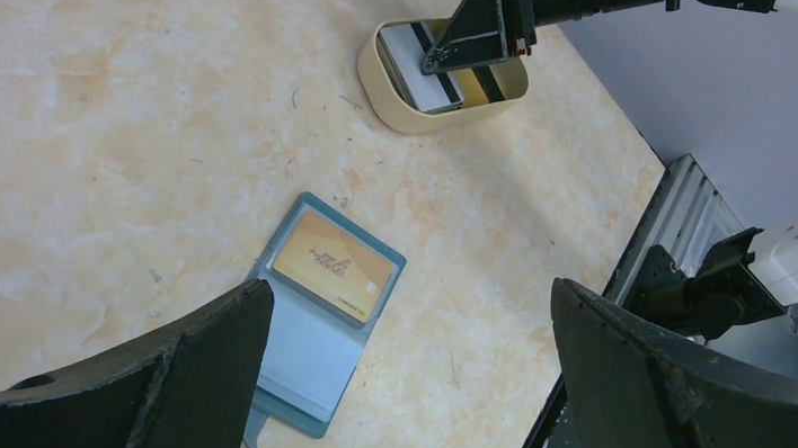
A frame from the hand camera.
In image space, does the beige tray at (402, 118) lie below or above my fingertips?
above

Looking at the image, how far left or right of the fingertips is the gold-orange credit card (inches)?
2.5 left

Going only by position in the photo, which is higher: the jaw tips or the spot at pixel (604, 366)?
the jaw tips

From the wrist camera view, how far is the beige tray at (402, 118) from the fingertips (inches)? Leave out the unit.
12.7

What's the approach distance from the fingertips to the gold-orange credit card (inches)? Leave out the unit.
5.6

